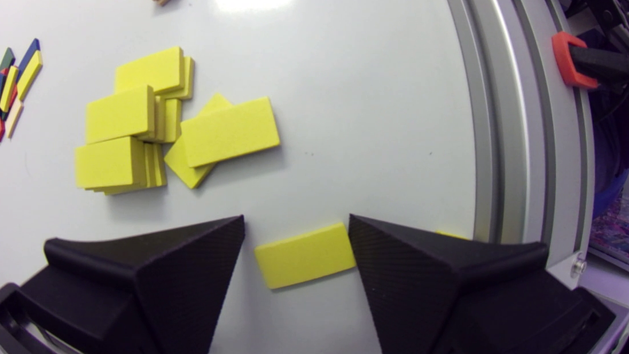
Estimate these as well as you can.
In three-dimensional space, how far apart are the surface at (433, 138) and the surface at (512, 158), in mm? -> Estimated: 42 mm.
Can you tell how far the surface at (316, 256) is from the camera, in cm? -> Estimated at 11.3 cm.
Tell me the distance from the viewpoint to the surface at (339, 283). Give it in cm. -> 11.9 cm.
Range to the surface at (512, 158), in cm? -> Looks like 8.7 cm.
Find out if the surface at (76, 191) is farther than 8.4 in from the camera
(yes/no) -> No
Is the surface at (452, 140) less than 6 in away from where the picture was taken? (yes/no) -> Yes
